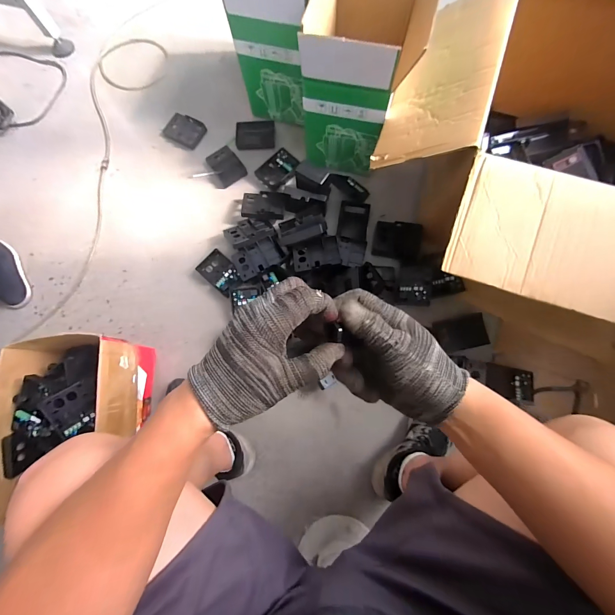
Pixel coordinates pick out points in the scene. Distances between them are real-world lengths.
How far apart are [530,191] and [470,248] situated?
14.2cm

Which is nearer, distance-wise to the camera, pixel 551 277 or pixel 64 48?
pixel 551 277

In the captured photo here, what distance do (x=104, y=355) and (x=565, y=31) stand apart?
142.1 cm

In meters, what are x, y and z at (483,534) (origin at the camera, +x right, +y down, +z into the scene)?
(0.204, 0.263, 0.341)

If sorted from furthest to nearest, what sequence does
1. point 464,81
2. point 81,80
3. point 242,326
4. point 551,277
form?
point 81,80 → point 464,81 → point 551,277 → point 242,326

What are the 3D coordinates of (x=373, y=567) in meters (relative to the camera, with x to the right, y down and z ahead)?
(0.089, 0.349, 0.394)

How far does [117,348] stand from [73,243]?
0.45m

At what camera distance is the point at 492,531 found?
335mm

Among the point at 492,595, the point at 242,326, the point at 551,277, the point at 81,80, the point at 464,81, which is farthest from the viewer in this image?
the point at 81,80

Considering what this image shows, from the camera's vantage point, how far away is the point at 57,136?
934 mm

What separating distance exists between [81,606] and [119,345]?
533 millimetres

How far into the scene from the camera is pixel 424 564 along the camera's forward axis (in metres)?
0.37

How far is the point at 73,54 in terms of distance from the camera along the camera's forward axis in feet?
3.36

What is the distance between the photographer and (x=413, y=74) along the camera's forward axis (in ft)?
2.25

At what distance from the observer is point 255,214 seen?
2.719 ft

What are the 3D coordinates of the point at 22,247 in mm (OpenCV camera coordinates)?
(-842, -178, 868)

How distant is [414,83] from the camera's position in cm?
67.4

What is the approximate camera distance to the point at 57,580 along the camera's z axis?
0.21 meters

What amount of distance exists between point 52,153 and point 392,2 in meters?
1.05

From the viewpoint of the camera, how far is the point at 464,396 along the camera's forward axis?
257 millimetres

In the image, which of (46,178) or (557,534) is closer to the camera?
(557,534)

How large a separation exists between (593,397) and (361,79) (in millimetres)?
918
